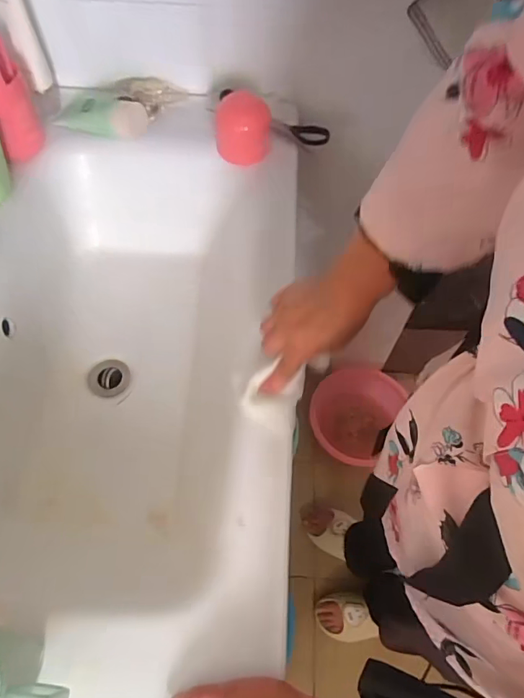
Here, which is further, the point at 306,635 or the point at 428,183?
the point at 306,635

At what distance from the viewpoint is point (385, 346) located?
4.266 ft

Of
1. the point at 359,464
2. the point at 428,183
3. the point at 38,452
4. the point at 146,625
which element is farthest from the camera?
the point at 359,464

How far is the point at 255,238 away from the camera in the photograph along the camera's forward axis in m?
0.749

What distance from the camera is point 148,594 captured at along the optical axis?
396mm

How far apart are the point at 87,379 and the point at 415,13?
1.875 ft

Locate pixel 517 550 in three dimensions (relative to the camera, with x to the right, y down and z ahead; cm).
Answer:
(10.9, 8.7, 18.6)

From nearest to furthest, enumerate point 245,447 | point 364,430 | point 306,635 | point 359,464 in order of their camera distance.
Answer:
1. point 245,447
2. point 306,635
3. point 359,464
4. point 364,430

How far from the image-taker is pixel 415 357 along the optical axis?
130.1 centimetres

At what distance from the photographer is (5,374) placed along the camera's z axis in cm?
57.8

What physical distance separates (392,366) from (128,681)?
109.9 cm

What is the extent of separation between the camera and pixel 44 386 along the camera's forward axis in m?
0.604

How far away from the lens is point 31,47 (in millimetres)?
669

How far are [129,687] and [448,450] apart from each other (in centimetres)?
32.1

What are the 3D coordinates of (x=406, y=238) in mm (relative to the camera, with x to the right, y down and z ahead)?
(108, -79, 362)

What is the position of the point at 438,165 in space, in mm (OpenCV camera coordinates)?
(116, -117, 326)

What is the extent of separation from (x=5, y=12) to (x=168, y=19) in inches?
7.97

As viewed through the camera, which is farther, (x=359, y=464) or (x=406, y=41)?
(x=359, y=464)

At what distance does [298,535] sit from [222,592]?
79.0 cm

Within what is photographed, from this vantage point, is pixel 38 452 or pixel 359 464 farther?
pixel 359 464

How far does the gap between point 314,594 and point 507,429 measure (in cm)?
103.9

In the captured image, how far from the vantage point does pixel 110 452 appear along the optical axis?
1.999 feet

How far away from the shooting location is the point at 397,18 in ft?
2.303
